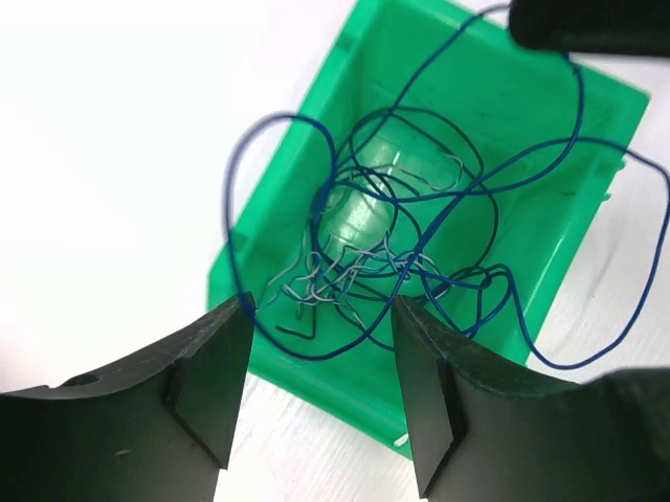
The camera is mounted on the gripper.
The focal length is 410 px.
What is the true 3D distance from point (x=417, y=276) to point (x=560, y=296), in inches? about 3 in
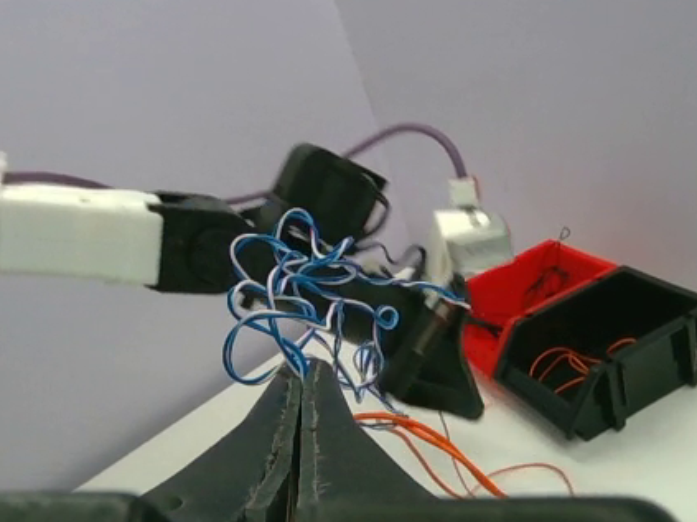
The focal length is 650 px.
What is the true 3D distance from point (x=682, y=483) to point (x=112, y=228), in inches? about 18 in
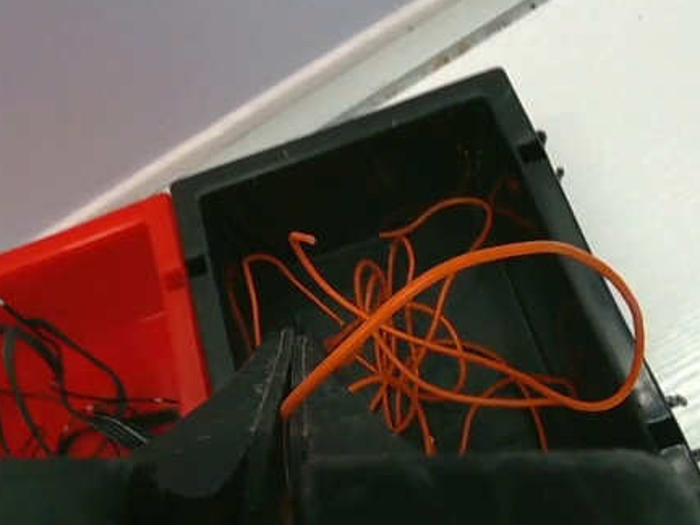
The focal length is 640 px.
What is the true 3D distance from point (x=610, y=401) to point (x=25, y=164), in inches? about 10 in
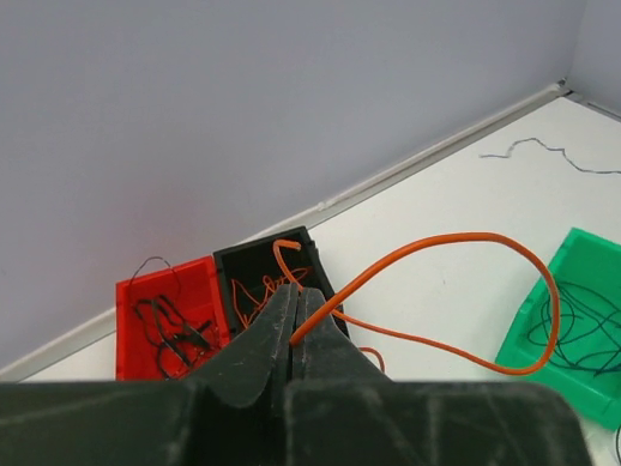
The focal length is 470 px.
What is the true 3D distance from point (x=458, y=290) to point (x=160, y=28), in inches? about 18 in
